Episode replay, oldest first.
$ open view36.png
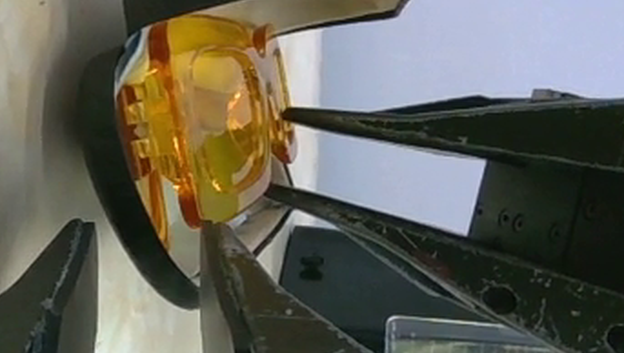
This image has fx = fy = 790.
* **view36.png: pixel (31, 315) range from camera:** 9.2 centimeters
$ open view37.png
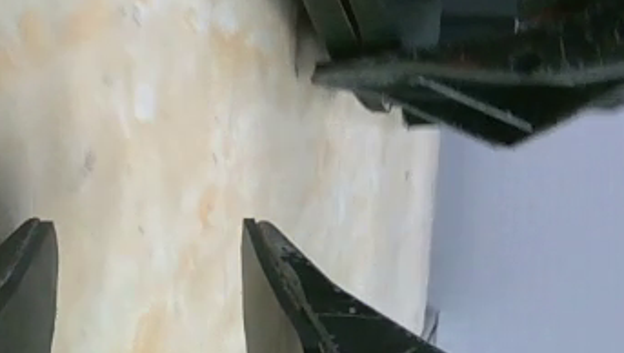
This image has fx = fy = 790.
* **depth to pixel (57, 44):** 15.3 centimeters
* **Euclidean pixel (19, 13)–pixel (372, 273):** 38.1 centimeters
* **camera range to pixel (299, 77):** 31.4 centimeters
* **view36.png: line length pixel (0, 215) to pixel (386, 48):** 64.3 centimeters
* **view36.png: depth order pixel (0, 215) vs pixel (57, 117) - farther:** Pixel (57, 117)
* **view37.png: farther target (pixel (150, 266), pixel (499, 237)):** Pixel (499, 237)
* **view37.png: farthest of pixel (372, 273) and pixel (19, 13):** Pixel (372, 273)
